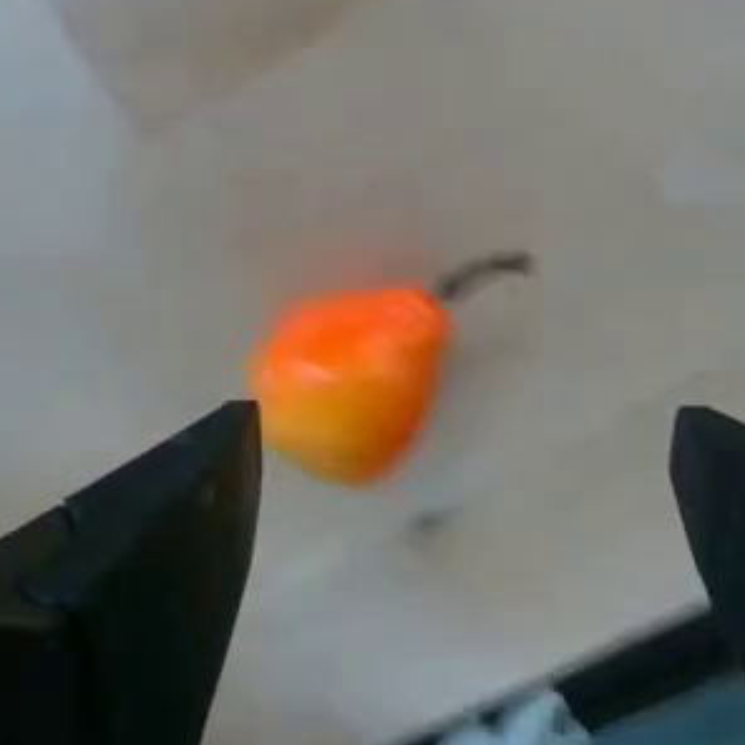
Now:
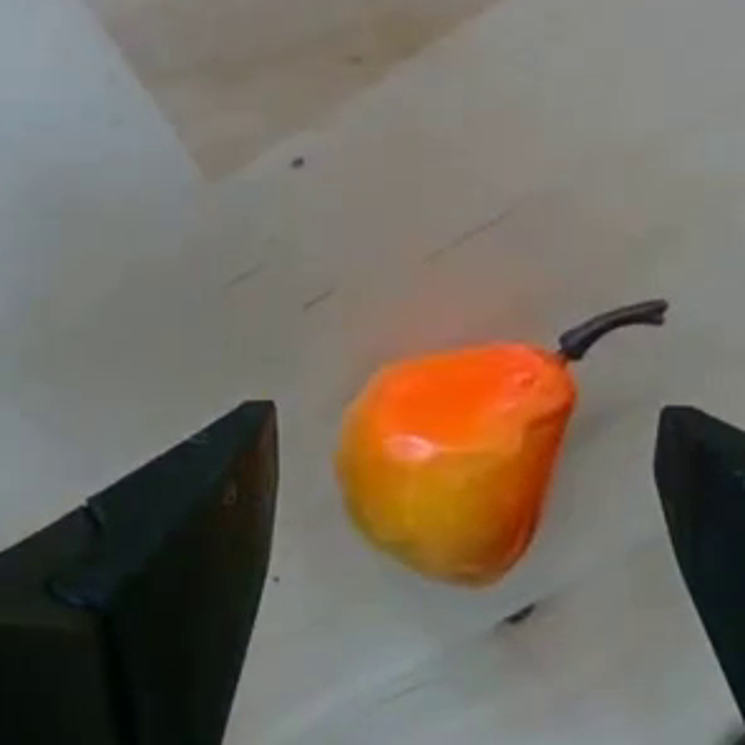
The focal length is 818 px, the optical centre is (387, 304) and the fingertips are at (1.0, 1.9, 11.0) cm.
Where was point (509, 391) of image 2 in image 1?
[397, 329]
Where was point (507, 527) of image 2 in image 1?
[394, 440]
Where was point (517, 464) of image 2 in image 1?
[405, 389]
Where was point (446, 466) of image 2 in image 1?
[343, 392]
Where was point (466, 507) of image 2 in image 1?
[360, 424]
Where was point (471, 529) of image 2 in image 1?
[364, 443]
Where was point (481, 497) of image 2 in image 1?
[373, 415]
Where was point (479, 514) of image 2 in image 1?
[371, 430]
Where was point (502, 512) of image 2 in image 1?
[390, 427]
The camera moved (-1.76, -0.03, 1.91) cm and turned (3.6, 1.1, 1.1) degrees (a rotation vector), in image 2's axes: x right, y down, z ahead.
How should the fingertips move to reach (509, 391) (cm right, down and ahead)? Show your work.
Same point in image 1: (397, 329)
Lens distortion: small
Without the rotation = (397, 329) rotated by (-3.6, -1.1, -1.1) degrees = (382, 381)
Disparity in x = 382 − 509 = -127 px
Pixels from centre = 382 − 387 = -5 px
Depth = (focal length × move right − pixels from centre × move ahead) / disparity = (818 × (-1.76) − (-5) × 1.91) / (-127) = (-1439.68 − (-9.55)) / (-127) = -1430.13 / (-127) = 11.3 cm
Right of the camera = (x − centre x) × depth / focal length = (509 − 387) × 11.3 / 818 = 1.7 cm
Down from the camera = (y − centre y) × depth / focal length = (391 − 304) × 11.3 / 818 = 1.2 cm
From the fingertips = (right, down, depth) − fingertips = (1.7, 1.2, 11.3) − (1.0, 1.9, 11.0) = (0.7, -0.7, 0.3) cm
Between the fingers? maybe
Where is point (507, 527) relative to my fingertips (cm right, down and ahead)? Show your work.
Same point in image 1: (394, 440)
Lens distortion: small
Without the rotation = (394, 440) rotated by (-3.6, -1.1, -1.1) degrees = (381, 493)
Disparity in x = 381 − 507 = -126 px
Pixels from centre = 381 − 387 = -6 px
Depth = (focal length × move right − pixels from centre × move ahead) / disparity = (818 × (-1.76) − (-6) × 1.91) / (-126) = (-1439.68 − (-11.46)) / (-126) = -1428.22 / (-126) = 11.3 cm
Right of the camera = (x − centre x) × depth / focal length = (507 − 387) × 11.3 / 818 = 1.7 cm
Down from the camera = (y − centre y) × depth / focal length = (527 − 304) × 11.3 / 818 = 3.1 cm
From the fingertips = (right, down, depth) − fingertips = (1.7, 3.1, 11.3) − (1.0, 1.9, 11.0) = (0.7, 1.2, 0.3) cm
Between the fingers? maybe
